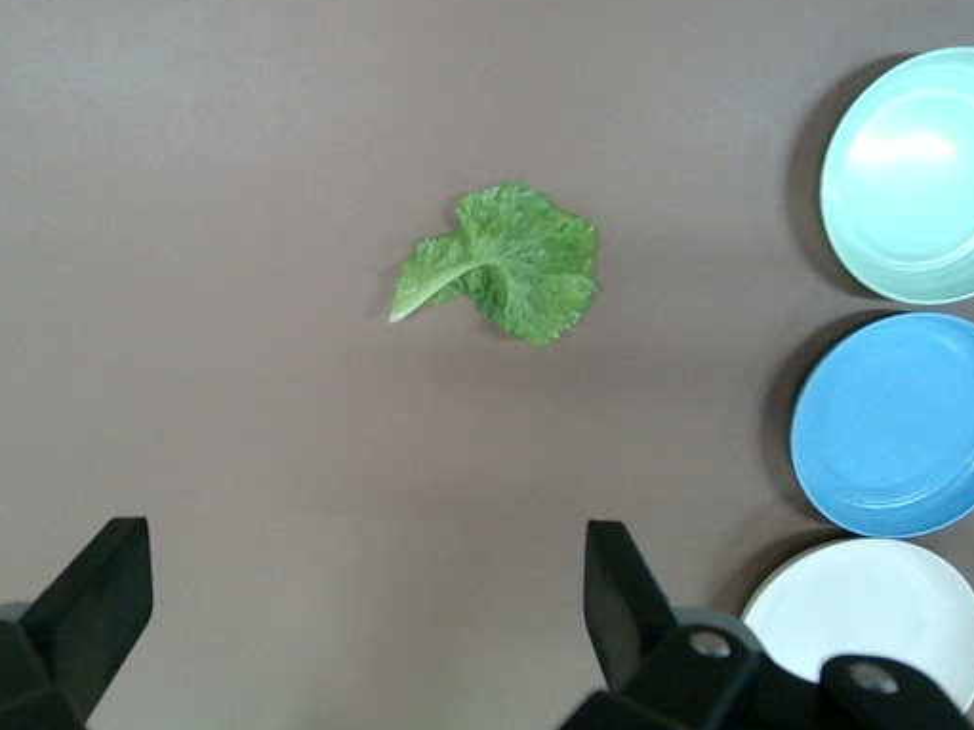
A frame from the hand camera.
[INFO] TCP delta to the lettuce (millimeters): 92 right / 48 up / 418 forward
